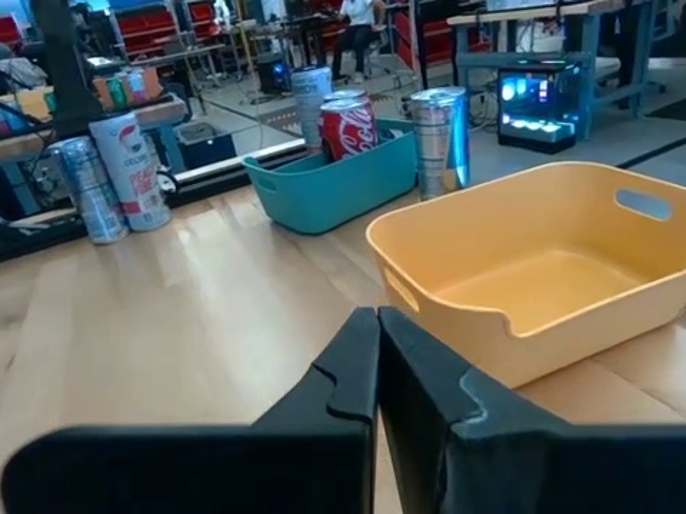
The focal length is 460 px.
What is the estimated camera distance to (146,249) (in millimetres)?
587

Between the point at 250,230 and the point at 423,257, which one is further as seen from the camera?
the point at 250,230

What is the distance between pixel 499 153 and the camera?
126.76 inches

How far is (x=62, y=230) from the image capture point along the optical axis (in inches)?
25.84

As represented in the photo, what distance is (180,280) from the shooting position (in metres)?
0.493

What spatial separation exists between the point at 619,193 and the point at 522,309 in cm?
12.5

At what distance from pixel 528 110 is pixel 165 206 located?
3.125 m

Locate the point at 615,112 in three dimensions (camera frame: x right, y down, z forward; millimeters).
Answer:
(2097, -1118, 3578)

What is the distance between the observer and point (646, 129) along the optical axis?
10.340 feet

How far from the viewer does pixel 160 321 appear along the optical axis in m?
0.427

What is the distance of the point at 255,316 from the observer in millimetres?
408

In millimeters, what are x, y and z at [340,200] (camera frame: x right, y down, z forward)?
(-3, -63, 517)

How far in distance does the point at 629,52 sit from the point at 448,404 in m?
4.180

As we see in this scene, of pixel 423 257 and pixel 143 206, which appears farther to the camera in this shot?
pixel 143 206

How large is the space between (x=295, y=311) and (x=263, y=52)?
204.99 inches

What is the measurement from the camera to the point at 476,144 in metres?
3.453

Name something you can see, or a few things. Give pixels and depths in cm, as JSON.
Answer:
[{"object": "yellow tray", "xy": [565, 257], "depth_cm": 40.1}]

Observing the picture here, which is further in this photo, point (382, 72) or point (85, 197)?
point (382, 72)
